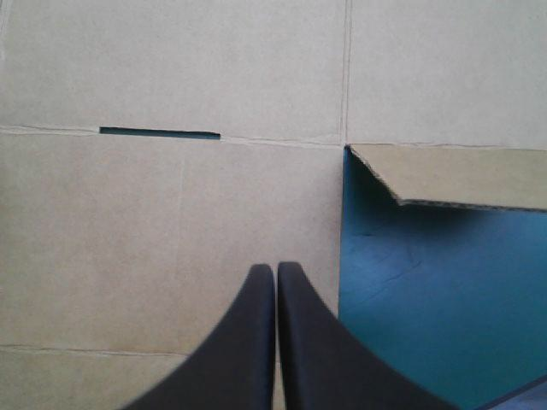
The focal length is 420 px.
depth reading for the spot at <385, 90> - 8 inches.
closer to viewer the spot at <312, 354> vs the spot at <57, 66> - The spot at <312, 354>.
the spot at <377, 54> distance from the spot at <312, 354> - 7 inches.
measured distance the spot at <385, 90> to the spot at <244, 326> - 6 inches.
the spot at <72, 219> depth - 8 inches.
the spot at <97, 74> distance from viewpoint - 8 inches.
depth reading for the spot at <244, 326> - 3 inches.
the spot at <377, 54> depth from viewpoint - 8 inches.
